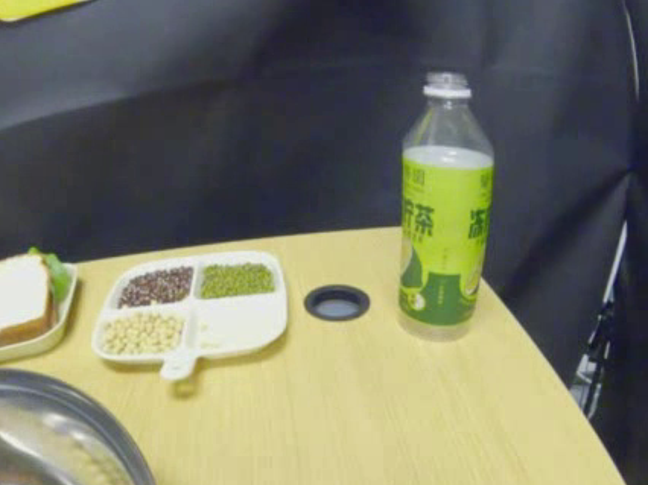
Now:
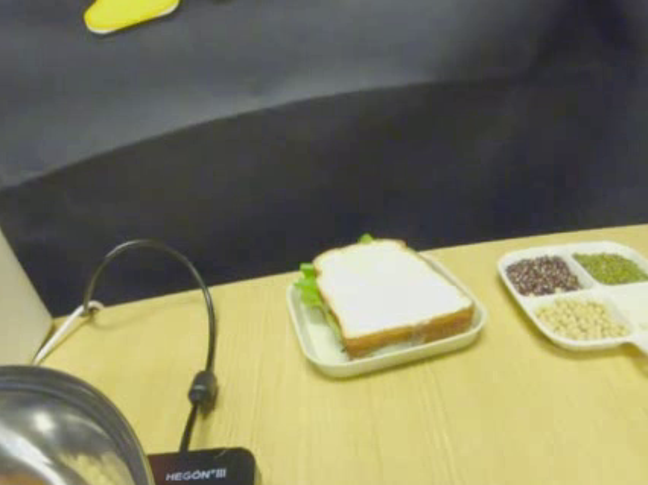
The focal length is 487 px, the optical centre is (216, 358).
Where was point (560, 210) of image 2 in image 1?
[296, 217]
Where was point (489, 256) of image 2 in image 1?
[128, 266]
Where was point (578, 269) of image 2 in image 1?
[197, 281]
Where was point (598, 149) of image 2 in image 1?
[338, 151]
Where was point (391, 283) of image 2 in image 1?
[3, 294]
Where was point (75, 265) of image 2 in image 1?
out of view
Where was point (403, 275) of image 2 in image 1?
[17, 287]
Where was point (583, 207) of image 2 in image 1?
[326, 213]
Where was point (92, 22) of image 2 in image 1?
out of view
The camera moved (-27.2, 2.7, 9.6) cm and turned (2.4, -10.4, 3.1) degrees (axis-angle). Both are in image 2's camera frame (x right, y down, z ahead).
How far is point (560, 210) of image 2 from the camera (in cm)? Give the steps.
In image 1: (296, 217)
Lens distortion: too large to triangulate
Estimated depth ≈ 51.6 cm
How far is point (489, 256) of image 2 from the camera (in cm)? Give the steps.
In image 1: (128, 266)
Lens distortion: too large to triangulate
Estimated depth ≈ 42.9 cm
